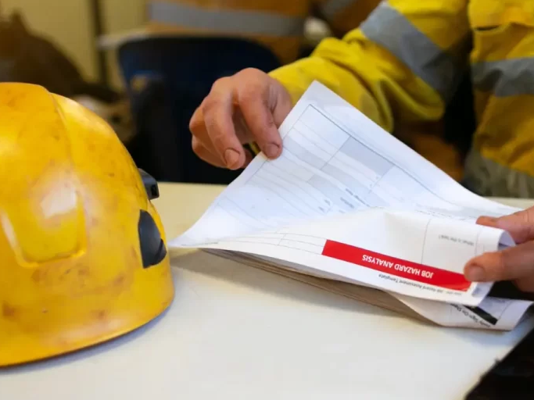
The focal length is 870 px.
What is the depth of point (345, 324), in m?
0.53
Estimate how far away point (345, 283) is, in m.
0.57
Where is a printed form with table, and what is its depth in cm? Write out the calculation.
Pixel: (359, 221)
Opposite edges: (241, 177), (532, 302)
Size in pixels = √((532 − 241)² + (302 − 177)²) = 317 px
Physical size ≈ 21.8 cm
Distance = focal length × physical size ÷ size in pixels = 870 × 21.8 ÷ 317 = 59.8 cm
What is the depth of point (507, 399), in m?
0.43
